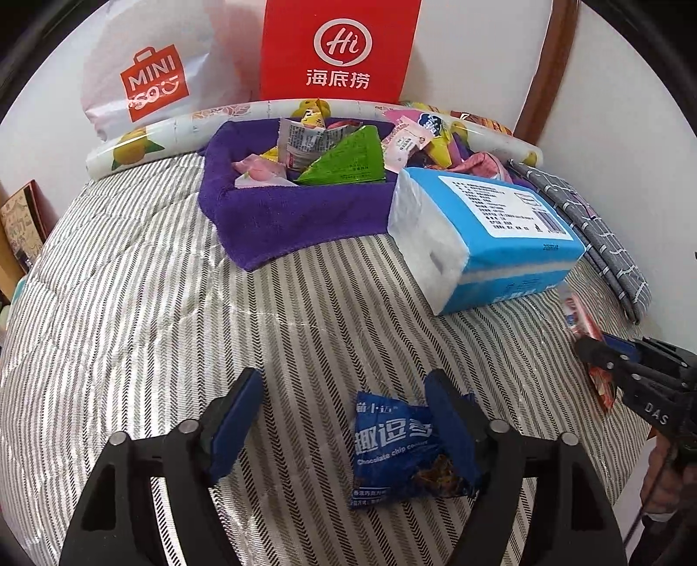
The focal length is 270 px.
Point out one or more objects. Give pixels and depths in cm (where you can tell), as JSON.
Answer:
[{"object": "red paper bag", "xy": [340, 48]}, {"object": "blue chocolate cookie packet", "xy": [399, 444], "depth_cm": 10.2}, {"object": "white Miniso bag", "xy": [148, 83]}, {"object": "blue tissue pack", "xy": [488, 235], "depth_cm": 12.5}, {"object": "purple towel basket", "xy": [279, 209], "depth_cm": 15.9}, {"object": "fruit-print roll", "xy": [144, 146], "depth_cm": 22.8}]

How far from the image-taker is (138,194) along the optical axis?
0.21 meters

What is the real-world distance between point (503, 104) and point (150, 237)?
0.81 metres

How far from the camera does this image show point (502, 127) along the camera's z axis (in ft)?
1.54

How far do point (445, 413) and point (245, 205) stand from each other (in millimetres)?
153

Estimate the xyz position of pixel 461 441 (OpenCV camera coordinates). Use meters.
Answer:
(0.038, 0.045, 0.072)

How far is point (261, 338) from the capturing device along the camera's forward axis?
13.6 centimetres

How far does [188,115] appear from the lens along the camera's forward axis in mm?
237

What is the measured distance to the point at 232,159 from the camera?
199mm

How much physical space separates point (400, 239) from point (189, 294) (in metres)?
0.15

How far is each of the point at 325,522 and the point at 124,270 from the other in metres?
0.21

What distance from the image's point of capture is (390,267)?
184 millimetres

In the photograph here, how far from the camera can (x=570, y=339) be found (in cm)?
16.5

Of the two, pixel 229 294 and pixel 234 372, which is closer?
pixel 234 372

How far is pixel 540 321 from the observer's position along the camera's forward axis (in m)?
0.17

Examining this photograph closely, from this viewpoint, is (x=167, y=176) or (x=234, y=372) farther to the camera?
(x=167, y=176)

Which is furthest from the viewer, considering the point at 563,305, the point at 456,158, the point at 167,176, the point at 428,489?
the point at 456,158

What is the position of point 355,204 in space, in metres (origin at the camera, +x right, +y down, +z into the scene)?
(0.008, -0.069, 0.180)
